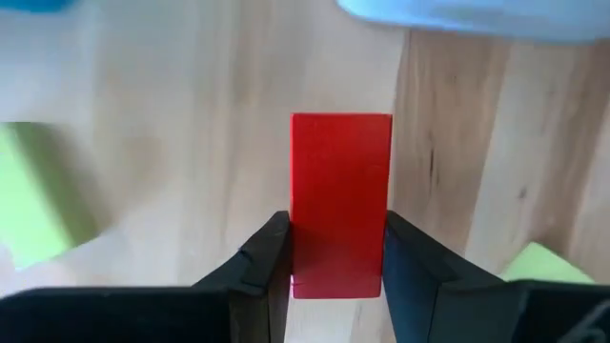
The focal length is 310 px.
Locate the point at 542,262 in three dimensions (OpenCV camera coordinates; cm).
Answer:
(9.8, 3.7, 12.7)

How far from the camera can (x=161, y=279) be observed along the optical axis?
5.86 inches

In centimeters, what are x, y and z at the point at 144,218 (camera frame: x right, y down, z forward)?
(-7.7, 2.1, 14.5)

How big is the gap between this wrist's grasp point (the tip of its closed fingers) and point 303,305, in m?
0.058

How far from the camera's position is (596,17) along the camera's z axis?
11.7 cm

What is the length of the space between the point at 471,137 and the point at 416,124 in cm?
2.4

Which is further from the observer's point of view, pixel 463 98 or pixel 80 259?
pixel 80 259

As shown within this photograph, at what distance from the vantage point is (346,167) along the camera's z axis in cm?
8.6

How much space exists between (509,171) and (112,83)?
0.178m

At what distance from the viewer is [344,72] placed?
12.9 cm

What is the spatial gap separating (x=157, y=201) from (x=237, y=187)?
1.53 inches

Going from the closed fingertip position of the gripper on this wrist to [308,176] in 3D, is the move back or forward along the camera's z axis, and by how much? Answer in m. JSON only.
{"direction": "back", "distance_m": 0.022}

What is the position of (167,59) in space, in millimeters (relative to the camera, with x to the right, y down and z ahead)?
(-61, -50, 133)

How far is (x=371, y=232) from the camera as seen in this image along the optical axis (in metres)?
0.089

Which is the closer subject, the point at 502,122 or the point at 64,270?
the point at 502,122

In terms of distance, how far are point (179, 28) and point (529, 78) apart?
0.484 ft

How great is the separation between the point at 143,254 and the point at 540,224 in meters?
0.182

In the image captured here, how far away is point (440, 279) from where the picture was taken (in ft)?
0.202

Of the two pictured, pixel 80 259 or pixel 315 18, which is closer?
pixel 315 18

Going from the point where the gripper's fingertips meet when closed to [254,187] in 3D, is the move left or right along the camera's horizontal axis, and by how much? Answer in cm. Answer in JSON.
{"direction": "left", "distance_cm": 3.4}

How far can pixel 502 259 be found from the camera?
0.137 m

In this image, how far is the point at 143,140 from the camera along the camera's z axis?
13.9 cm

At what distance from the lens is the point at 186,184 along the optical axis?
14.1 centimetres

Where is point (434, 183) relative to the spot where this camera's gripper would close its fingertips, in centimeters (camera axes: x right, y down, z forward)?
(4.5, -1.5, 2.5)

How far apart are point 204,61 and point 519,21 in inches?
5.03
